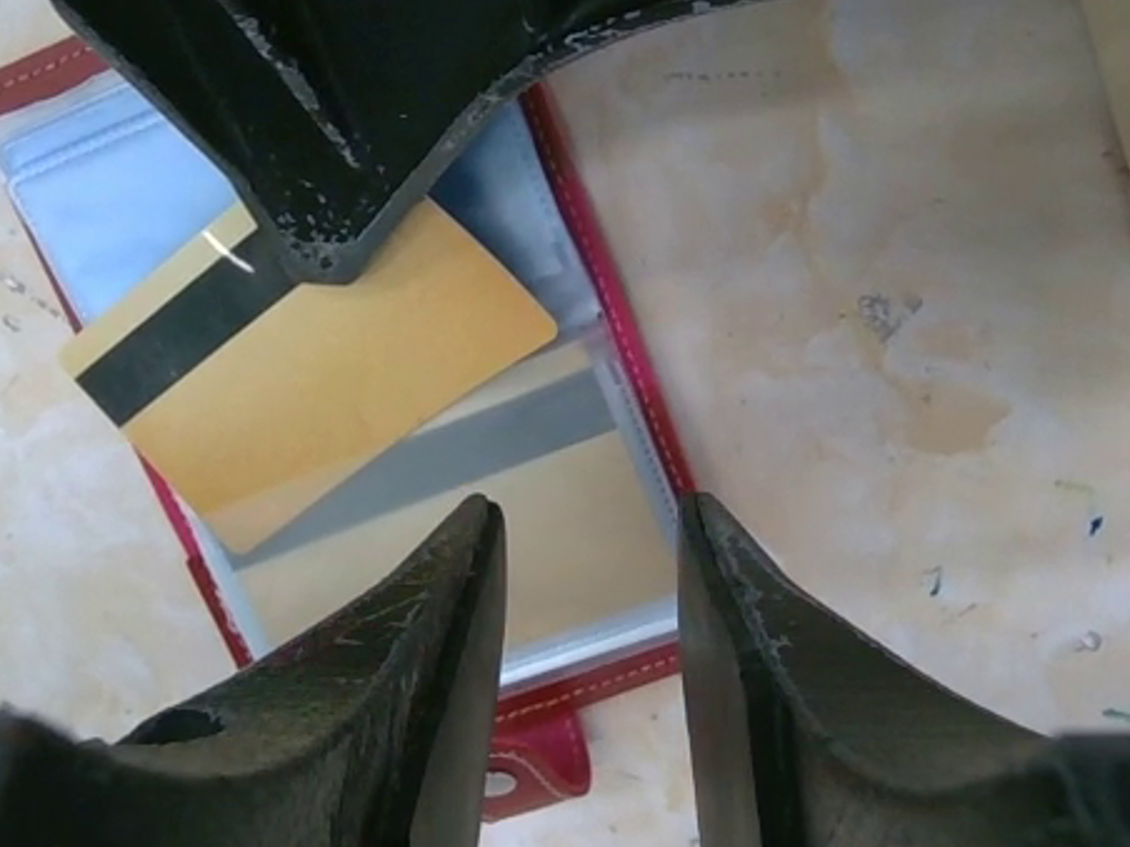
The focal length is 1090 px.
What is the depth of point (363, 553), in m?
0.221
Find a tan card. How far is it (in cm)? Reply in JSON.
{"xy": [261, 376], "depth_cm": 20.7}
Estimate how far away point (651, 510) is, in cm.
21.7
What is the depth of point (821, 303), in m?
0.210
